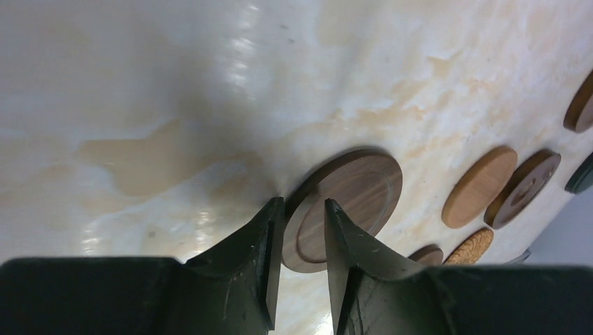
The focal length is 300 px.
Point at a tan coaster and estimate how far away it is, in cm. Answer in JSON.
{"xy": [478, 188], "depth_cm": 27.5}
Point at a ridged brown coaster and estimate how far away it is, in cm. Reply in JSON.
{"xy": [356, 179], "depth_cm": 16.5}
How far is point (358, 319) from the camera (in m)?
0.07
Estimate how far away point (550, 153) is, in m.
0.33
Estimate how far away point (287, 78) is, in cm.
11.6
